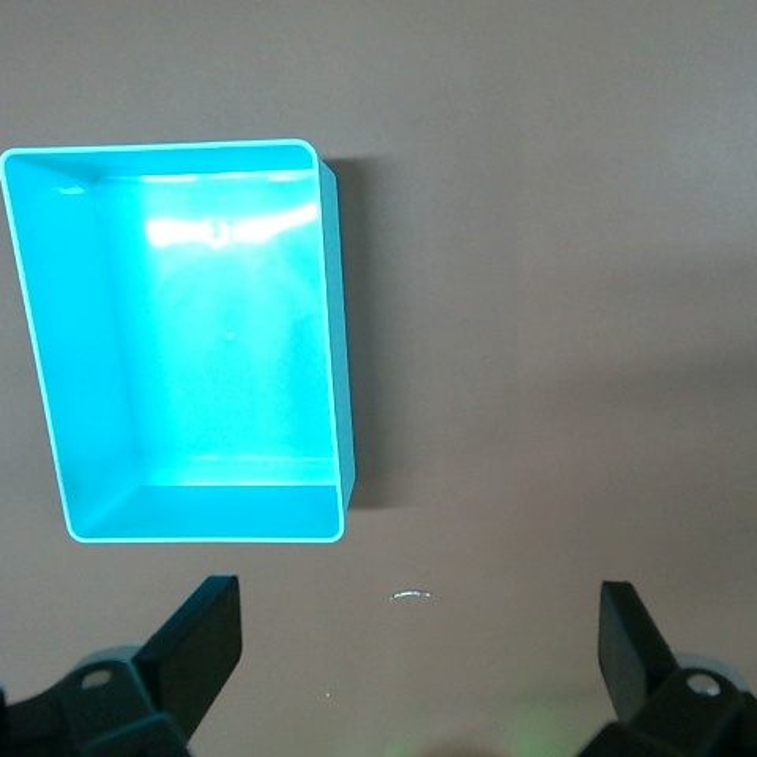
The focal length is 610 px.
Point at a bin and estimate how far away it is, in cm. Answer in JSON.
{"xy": [188, 338], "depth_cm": 58.2}
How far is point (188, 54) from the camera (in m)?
0.522
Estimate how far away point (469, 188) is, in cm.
54.3
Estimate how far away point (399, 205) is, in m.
0.548
